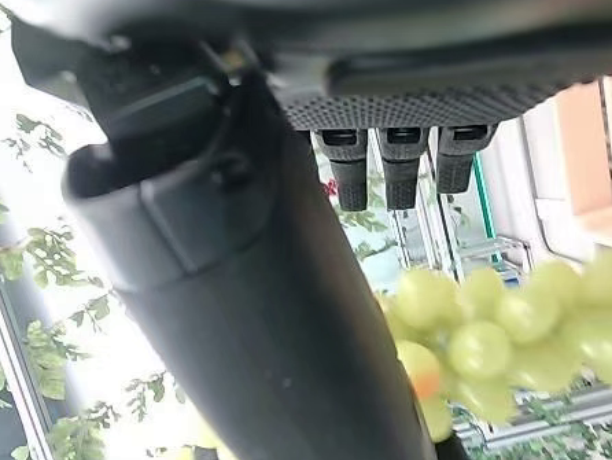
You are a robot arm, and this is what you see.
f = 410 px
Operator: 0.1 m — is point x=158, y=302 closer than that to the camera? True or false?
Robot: True.
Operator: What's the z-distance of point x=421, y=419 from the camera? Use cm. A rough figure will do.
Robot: 10 cm.
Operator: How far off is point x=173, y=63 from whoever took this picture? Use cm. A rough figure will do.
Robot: 5 cm.
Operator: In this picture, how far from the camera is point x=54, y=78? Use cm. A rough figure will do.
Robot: 5 cm.
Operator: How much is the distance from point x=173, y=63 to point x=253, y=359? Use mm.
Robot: 43 mm.
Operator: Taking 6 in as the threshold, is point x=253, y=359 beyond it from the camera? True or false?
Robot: False.
